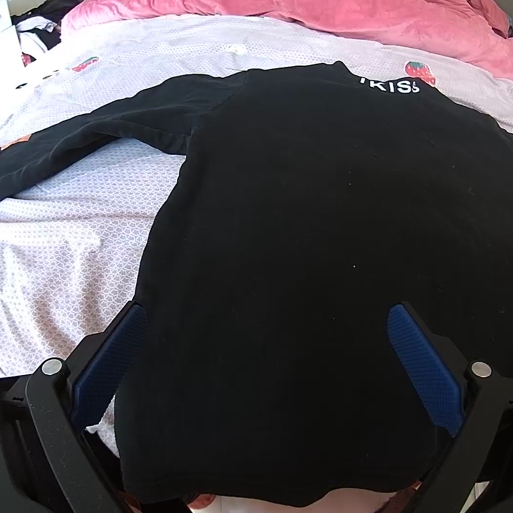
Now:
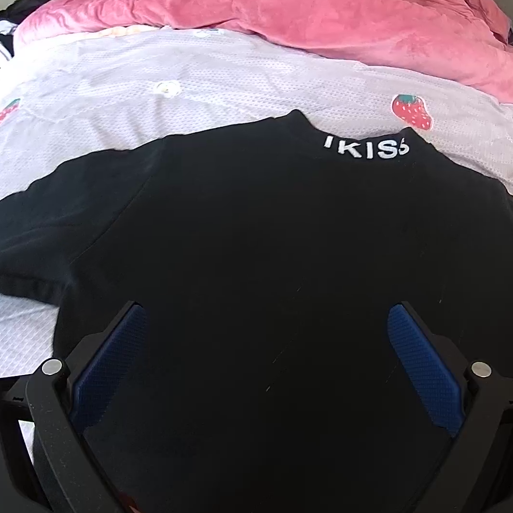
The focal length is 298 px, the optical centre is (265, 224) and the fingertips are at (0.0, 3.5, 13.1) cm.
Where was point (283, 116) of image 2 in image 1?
[330, 64]
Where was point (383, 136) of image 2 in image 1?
[400, 79]
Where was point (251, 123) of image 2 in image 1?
[308, 66]
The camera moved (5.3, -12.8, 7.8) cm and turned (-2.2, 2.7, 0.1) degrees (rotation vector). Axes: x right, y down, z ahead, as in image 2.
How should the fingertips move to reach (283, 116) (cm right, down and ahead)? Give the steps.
Same point in image 1: (330, 64)
Lens distortion: too large to triangulate
Depth: about 27.7 cm
Right of the camera: about 1.7 cm
Down from the camera: about -10.6 cm
From the fingertips = (right, down, depth) - fingertips = (1.7, -10.6, 27.7) - (0.0, 3.5, 13.1) = (1.7, -14.1, 14.6) cm
Between the fingers? no
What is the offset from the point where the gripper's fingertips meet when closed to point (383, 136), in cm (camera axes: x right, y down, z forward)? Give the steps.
Same point in image 1: (400, 79)
Lens distortion: too large to triangulate
Depth: about 27.2 cm
Right of the camera: about 11.8 cm
Down from the camera: about -8.8 cm
From the fingertips = (right, down, depth) - fingertips = (11.8, -8.8, 27.2) - (0.0, 3.5, 13.1) = (11.8, -12.3, 14.1) cm
Between the fingers? no
